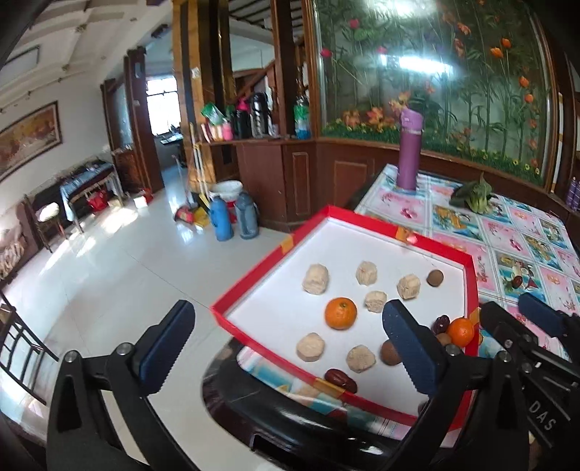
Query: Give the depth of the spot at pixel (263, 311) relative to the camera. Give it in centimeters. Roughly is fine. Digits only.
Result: 23
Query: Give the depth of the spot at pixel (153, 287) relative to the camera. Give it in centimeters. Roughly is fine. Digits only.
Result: 131
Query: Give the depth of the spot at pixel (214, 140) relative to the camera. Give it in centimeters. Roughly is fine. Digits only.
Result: 169
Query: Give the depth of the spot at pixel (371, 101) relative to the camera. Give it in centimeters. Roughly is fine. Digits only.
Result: 114
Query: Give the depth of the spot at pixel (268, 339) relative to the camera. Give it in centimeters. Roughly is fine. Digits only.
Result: 20
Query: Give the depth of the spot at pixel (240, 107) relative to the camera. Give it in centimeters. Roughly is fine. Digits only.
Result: 163
